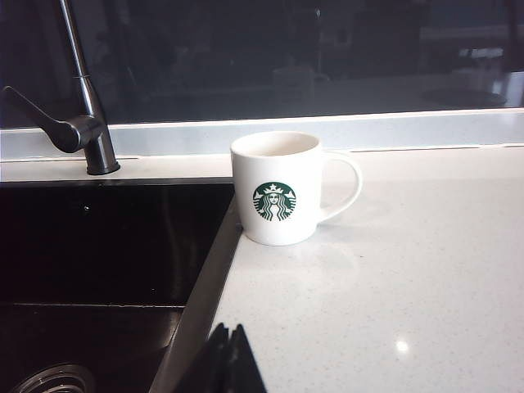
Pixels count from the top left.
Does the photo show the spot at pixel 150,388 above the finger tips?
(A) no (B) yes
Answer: A
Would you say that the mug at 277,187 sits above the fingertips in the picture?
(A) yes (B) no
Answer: A
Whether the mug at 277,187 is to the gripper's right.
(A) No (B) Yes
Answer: B
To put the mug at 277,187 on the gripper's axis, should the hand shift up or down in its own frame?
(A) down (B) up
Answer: A
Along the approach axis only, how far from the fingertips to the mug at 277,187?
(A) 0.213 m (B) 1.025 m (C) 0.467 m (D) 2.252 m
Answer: A
